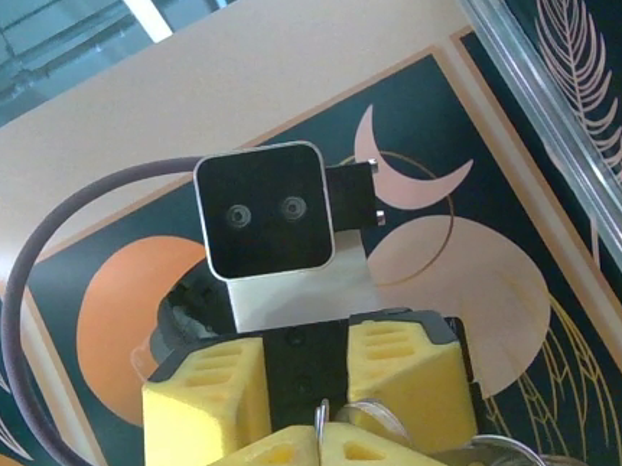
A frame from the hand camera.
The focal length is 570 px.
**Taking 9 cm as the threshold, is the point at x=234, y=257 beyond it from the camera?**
yes

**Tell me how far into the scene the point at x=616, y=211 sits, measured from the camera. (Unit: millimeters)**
about 732 mm

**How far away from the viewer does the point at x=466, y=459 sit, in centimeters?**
about 12.0 cm

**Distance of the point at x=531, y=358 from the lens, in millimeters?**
about 739 mm

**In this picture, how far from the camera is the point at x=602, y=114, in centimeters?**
about 68.7 cm

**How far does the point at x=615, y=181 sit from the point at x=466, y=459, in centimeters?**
about 71.4 cm

